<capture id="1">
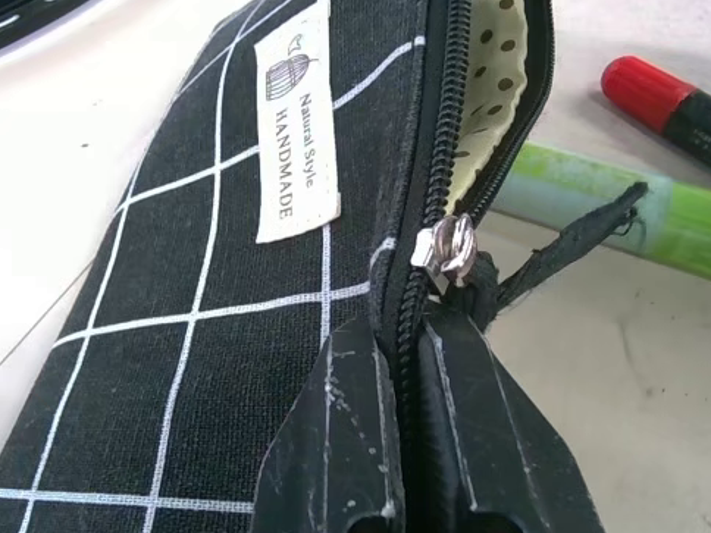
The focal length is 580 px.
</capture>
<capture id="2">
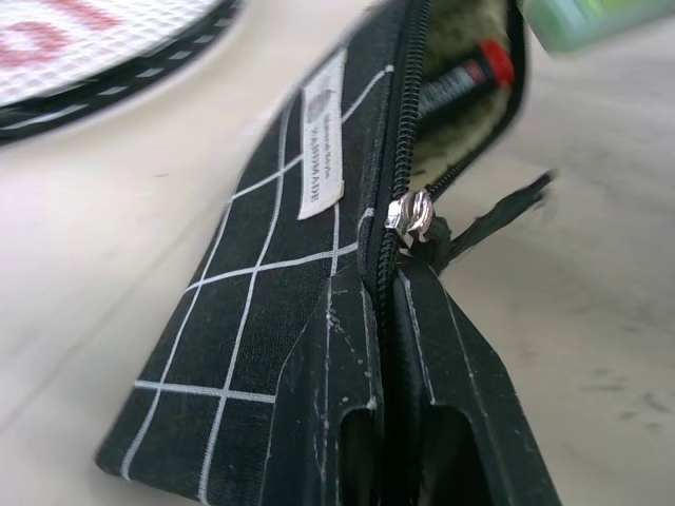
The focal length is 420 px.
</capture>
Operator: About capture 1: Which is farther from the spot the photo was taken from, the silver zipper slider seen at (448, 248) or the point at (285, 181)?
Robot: point at (285, 181)
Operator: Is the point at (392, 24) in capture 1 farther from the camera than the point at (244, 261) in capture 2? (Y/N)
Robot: N
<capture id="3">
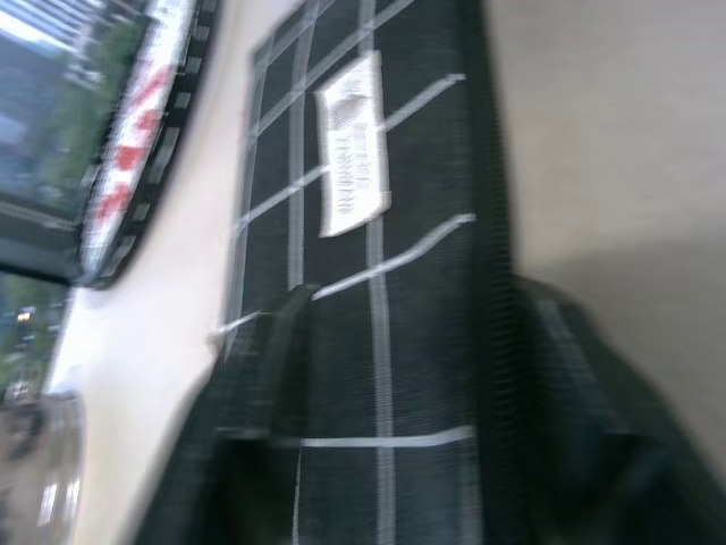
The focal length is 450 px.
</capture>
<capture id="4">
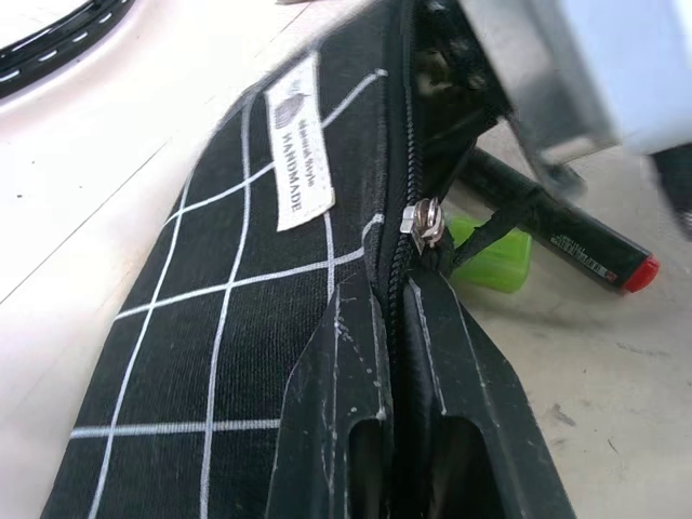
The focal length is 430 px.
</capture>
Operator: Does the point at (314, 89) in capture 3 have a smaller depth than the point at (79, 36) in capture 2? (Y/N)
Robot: Y
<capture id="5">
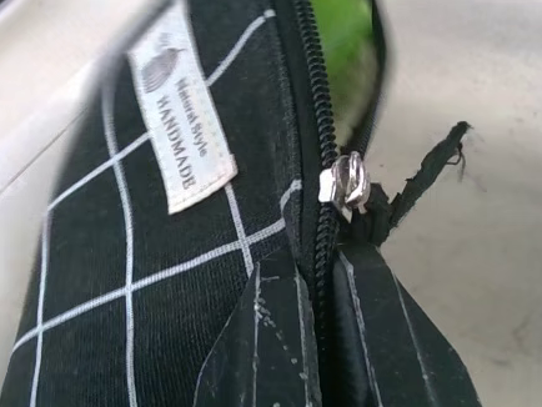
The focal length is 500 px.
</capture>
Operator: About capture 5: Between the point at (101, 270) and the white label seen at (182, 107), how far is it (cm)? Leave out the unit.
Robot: 5.0
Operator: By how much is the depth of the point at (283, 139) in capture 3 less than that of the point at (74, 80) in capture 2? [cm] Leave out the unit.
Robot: 7.7
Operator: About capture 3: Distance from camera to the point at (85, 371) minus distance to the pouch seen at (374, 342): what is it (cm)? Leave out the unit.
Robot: 27.1
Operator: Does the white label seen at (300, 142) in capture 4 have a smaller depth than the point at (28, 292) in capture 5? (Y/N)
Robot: Y
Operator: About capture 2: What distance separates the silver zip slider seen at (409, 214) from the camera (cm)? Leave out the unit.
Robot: 8.4
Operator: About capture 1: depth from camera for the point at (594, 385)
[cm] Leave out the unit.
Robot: 14.9
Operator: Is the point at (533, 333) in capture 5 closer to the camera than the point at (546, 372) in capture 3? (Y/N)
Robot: N
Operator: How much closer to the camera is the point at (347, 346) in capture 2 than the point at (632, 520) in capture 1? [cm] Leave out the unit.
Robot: 6.4
